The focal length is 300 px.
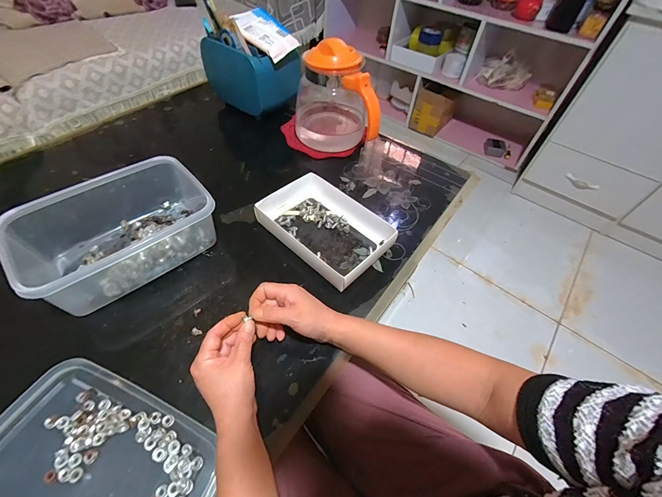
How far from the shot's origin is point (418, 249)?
0.527 m

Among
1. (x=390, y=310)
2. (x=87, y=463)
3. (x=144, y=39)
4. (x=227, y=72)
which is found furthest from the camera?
(x=144, y=39)

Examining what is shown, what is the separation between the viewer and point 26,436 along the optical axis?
1.054 feet

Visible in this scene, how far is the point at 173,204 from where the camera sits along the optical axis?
0.533 m

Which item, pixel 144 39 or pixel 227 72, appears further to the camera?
pixel 144 39

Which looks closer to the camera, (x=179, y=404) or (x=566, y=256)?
(x=179, y=404)

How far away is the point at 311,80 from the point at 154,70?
0.825 meters

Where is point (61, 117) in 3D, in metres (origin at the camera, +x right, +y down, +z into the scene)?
(-0.837, -0.407, 0.938)

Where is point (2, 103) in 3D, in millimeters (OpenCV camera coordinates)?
(-912, -402, 840)

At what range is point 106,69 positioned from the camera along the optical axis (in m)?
0.979

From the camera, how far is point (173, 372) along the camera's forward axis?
37.5 cm

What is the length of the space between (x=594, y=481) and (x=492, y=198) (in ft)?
4.203

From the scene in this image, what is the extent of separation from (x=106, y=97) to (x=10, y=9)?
0.419 metres

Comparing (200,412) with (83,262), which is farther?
(83,262)

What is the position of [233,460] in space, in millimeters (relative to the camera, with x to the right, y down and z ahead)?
(-92, 201, 287)

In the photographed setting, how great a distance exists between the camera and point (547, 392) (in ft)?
0.941

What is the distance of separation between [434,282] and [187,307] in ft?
2.616

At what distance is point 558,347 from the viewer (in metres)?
0.906

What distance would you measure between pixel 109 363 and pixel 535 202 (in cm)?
156.7

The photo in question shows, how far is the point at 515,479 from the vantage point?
364 millimetres

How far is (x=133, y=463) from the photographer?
31.4 cm

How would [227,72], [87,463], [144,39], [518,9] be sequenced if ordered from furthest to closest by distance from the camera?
[518,9], [144,39], [227,72], [87,463]

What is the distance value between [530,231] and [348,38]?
1.381 m
